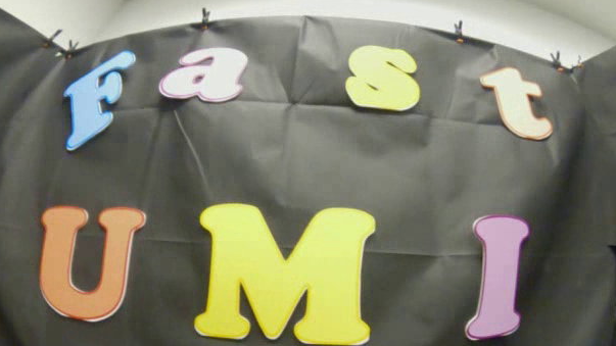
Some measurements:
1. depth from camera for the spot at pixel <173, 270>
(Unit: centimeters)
60.3 cm
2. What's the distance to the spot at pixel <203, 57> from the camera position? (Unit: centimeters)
85.2 cm
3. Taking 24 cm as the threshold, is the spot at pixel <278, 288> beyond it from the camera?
yes
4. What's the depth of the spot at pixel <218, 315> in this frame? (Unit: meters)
0.557 m
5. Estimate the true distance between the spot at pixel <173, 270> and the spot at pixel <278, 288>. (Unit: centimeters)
22.5 cm
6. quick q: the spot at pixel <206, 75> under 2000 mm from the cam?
yes
